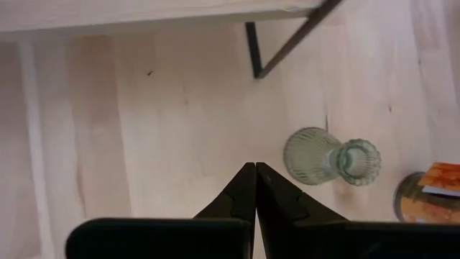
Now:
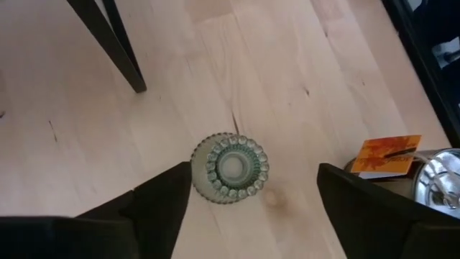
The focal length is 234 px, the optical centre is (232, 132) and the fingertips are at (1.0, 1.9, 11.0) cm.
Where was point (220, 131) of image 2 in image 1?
[314, 125]
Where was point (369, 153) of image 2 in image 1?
[439, 173]
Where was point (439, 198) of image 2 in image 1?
out of view
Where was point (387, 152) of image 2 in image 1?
[458, 176]
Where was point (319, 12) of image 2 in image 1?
[419, 41]
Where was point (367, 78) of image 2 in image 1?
[443, 109]
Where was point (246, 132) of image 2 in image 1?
[333, 130]
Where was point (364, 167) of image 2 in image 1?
[432, 184]
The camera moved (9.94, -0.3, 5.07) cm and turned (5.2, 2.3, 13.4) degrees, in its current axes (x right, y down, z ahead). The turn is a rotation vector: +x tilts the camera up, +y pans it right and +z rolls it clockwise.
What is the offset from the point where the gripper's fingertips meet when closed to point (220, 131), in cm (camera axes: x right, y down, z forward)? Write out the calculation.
Match in image 1: (314, 125)
Lens distortion: small
Corrected for the turn = (314, 125) rotated by (-5.2, -2.3, -13.4) degrees = (302, 129)
Parallax in x = 302 - 220 = 82 px
Pixels from centre = 302 - 232 = 70 px
Depth = (focal length * move right - pixels from centre * move ahead) / parallax = (234 * 9.94 - 70 * 5.07) / 82 = (2325.96 - 354.9) / 82 = 1971.06 / 82 = 24.0 cm
Right of the camera = (x - centre x) * depth / focal length = (220 - 232) * 24.0 / 234 = -1.2 cm
Down from the camera = (y - centre y) * depth / focal length = (131 - 132) * 24.0 / 234 = -0.1 cm
From the fingertips = (right, down, depth) - fingertips = (-1.2, -0.1, 24.0) - (1.0, 1.9, 11.0) = (-2.2, -2.0, 13.0) cm
Between the fingers? no
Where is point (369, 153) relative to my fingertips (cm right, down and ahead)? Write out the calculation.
Match in image 1: (439, 173)
Lens distortion: small
Corrected for the turn = (439, 173) rotated by (-5.2, -2.3, -13.4) degrees = (431, 146)
Parallax in x = 431 - 369 = 62 px
Pixels from centre = 431 - 232 = 199 px
Depth = (focal length * move right - pixels from centre * move ahead) / parallax = (234 * 9.94 - 199 * 5.07) / 62 = (2325.96 - 1008.93) / 62 = 1317.03 / 62 = 21.2 cm
Right of the camera ~ 12.5 cm
Down from the camera ~ 2.0 cm
From the fingertips = (right, down, depth) - fingertips = (12.5, 2.0, 21.2) - (1.0, 1.9, 11.0) = (11.5, 0.1, 10.2) cm
Between the fingers? no
